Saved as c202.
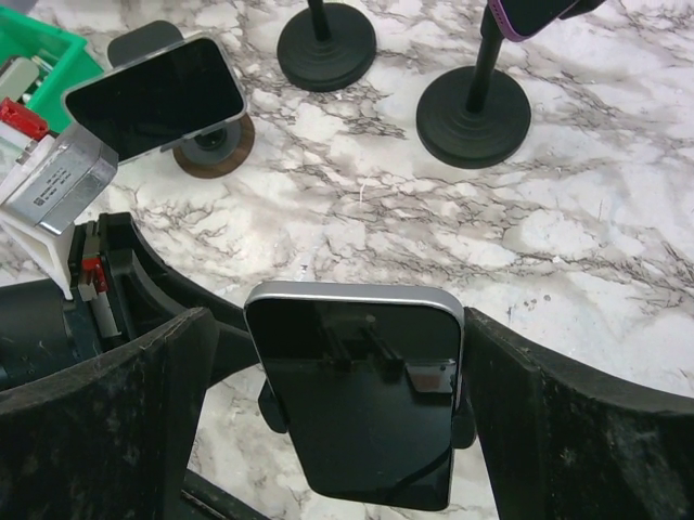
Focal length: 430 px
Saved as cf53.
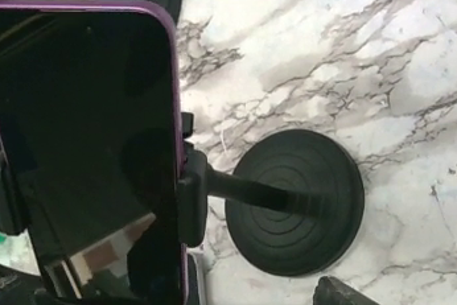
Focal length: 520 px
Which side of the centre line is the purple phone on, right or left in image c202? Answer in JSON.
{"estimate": "right"}
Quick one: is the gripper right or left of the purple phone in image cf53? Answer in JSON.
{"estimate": "right"}
